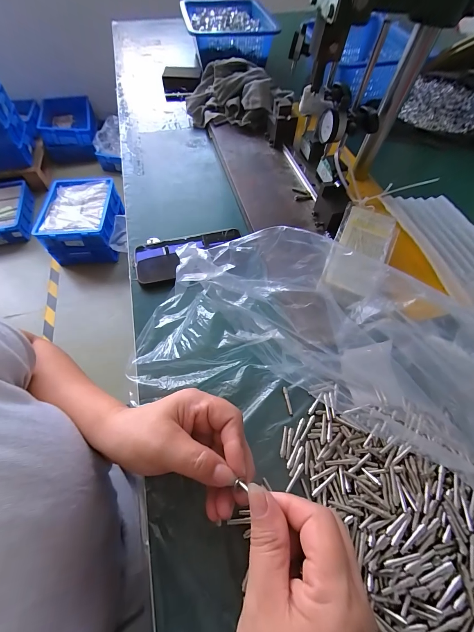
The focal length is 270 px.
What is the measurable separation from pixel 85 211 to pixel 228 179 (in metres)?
1.124

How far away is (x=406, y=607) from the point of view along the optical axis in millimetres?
204

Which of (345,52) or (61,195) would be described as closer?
(345,52)

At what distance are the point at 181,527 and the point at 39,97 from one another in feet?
9.370

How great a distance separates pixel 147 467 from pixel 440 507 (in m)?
0.244

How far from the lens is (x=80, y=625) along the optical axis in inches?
6.75

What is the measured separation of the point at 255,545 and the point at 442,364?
252 mm

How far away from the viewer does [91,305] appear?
127.1 cm

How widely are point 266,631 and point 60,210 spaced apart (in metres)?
1.616

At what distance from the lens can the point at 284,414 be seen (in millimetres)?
286

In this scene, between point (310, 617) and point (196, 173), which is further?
point (196, 173)

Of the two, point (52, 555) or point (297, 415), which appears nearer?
point (52, 555)

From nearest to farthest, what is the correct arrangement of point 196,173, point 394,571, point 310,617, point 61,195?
point 310,617 < point 394,571 < point 196,173 < point 61,195

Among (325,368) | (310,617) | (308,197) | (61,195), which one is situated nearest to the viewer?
(310,617)

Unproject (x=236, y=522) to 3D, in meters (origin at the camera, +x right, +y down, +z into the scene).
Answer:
(-0.001, 0.182, 0.233)

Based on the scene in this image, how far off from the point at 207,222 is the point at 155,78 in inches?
29.89

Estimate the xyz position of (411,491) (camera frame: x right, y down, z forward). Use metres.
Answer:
(0.153, 0.154, 0.233)

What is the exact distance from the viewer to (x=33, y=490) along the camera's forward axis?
17.0 cm

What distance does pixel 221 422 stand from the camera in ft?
0.713

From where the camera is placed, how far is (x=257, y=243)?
0.797 feet

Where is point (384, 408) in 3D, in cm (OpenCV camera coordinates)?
(16.0, 10.1, 28.8)

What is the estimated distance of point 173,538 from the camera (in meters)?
0.226

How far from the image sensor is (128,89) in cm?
91.3
